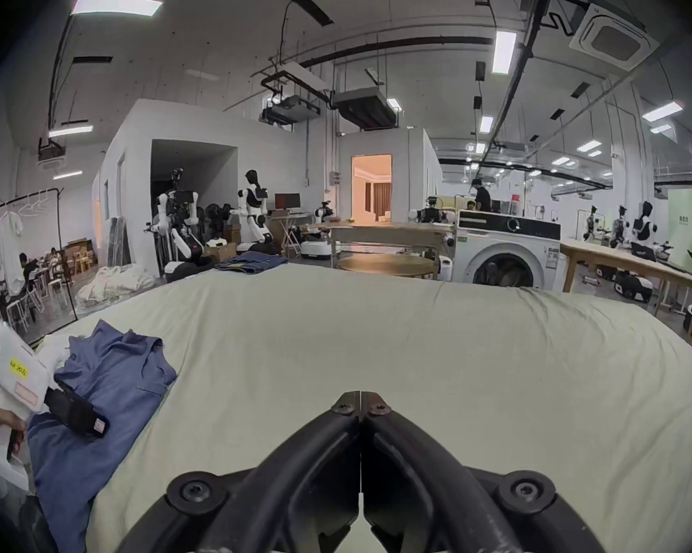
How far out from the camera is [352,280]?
870 millimetres

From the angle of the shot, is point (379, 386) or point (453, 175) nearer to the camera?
point (379, 386)

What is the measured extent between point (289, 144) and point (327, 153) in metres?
1.02

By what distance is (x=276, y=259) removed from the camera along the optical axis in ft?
3.67

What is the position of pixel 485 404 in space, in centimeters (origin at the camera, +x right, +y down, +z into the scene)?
(19.1, 17.4, 25.7)

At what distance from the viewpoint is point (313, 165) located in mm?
5908

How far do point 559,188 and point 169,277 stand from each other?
9.66m

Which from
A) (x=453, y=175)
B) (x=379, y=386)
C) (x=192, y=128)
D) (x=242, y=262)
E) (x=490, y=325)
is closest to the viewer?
(x=379, y=386)

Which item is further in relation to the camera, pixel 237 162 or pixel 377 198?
pixel 377 198

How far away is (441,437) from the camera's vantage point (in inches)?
8.67

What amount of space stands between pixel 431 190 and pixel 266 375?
7.24m

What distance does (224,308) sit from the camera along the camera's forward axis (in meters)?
0.59

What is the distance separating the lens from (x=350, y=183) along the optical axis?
20.948 feet

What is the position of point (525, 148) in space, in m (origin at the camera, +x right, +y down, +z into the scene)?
(5.794, -4.351, 5.610)

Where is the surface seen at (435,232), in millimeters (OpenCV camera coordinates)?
(525, -264, 1332)

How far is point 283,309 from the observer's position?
597 mm

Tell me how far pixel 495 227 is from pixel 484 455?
1.14 metres

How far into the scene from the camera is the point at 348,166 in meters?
6.28

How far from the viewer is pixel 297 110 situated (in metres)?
4.85

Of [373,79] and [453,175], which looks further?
[453,175]

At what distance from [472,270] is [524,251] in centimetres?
30.9

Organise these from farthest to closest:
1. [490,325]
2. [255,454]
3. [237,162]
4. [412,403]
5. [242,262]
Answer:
[237,162] → [242,262] → [490,325] → [412,403] → [255,454]

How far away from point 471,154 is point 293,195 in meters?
6.04
